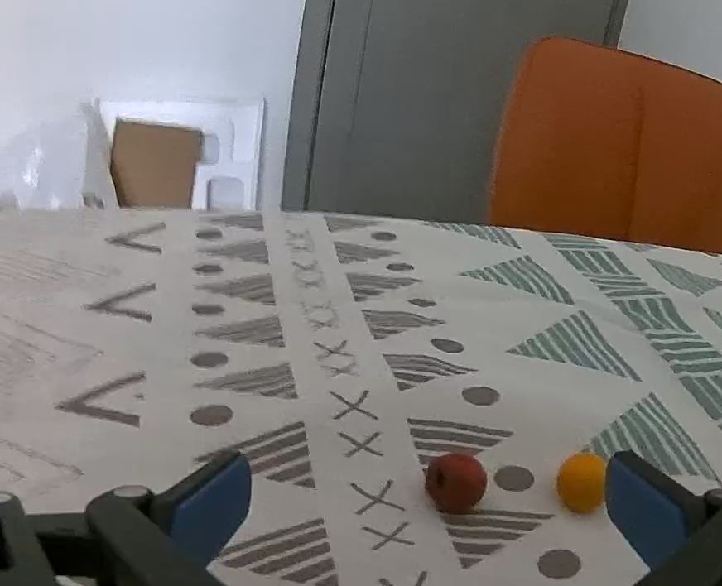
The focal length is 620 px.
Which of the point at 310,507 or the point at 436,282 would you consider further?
the point at 436,282

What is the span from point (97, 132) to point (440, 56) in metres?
0.925

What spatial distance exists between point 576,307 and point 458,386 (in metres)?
0.142

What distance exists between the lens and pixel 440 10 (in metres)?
1.505

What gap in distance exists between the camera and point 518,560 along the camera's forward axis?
0.709ft

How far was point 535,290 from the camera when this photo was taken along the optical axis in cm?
40.3

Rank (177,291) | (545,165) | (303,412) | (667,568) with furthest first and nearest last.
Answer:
(545,165)
(177,291)
(303,412)
(667,568)

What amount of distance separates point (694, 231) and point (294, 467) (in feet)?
2.414

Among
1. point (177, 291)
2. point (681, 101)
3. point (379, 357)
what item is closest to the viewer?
point (379, 357)

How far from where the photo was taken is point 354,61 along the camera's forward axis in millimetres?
1549

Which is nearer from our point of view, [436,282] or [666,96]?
[436,282]

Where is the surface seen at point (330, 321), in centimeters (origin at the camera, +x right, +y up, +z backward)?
(-1.7, -1.6, -34.1)

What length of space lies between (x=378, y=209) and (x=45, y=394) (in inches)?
60.65

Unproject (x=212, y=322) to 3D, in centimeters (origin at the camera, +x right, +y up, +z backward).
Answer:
(-8.1, -1.5, -32.9)

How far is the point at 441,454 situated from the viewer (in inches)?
10.39

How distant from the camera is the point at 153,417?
0.258 meters

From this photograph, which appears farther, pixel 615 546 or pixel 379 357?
pixel 379 357

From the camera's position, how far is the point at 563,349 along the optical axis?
346 mm

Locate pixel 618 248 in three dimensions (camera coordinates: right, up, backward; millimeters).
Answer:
(222, 40, -500)

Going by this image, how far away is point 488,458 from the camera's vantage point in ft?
0.864

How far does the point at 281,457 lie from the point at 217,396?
1.88 inches

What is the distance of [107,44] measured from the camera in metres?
1.429

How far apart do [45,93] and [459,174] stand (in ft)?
3.918
